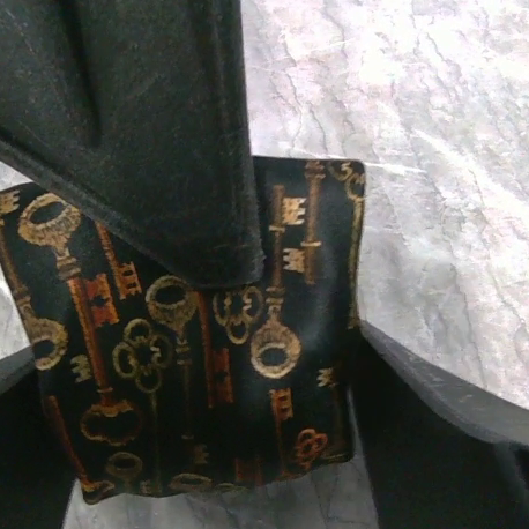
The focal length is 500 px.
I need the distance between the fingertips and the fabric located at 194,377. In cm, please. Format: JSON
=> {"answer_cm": 5.8}
